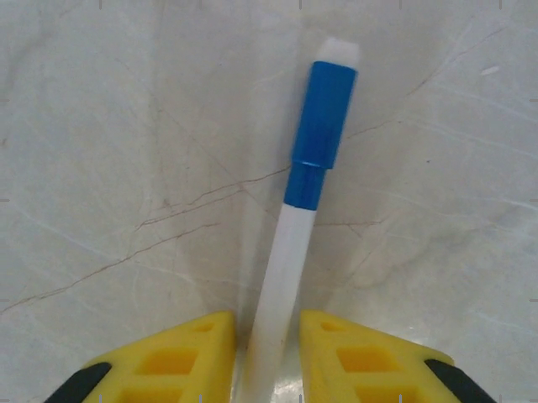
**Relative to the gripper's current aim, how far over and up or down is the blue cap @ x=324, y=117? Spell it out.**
Right one inch, up two inches

